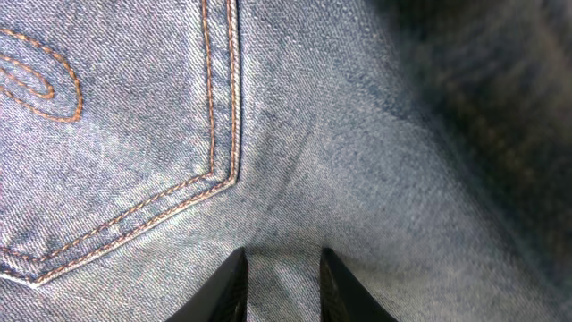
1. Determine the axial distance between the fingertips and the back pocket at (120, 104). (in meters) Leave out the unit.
0.023
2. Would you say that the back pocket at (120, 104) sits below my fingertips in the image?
no
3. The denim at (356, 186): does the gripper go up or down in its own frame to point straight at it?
up
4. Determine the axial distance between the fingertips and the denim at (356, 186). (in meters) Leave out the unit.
0.012
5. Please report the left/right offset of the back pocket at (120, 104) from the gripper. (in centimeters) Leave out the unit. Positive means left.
5.4
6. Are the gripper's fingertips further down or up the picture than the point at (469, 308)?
up
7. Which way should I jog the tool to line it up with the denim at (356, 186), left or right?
right
